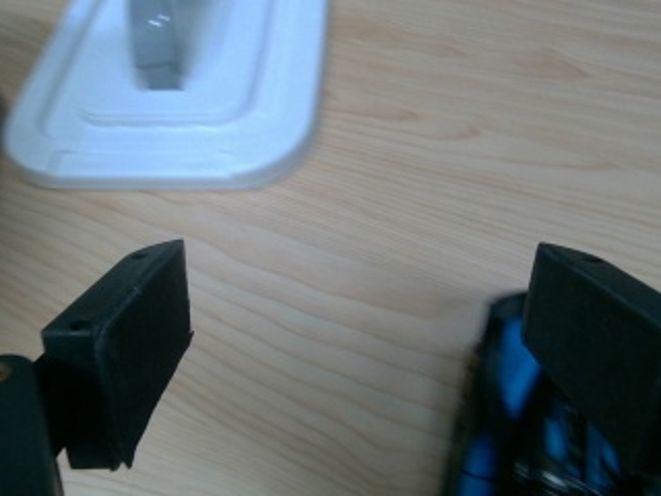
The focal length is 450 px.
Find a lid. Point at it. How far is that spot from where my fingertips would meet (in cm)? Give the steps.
Where the fingertips would meet: pixel (346, 273), depth ≈ 11.2 cm
Lid: pixel (174, 106), depth ≈ 24.2 cm
Ahead = object depth − fingertip depth = 24.2 − 11.2 = 13.0 cm
Right of the fingertips ≈ -8.3 cm
Down from the fingertips ≈ -8.3 cm
Total distance = √(ahead² + right² + down²) = √(13.0² + (-8.3)² + (-8.3)²) = 17.5 cm
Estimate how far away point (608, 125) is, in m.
0.23
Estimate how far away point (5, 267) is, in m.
0.21
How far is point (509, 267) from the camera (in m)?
0.19
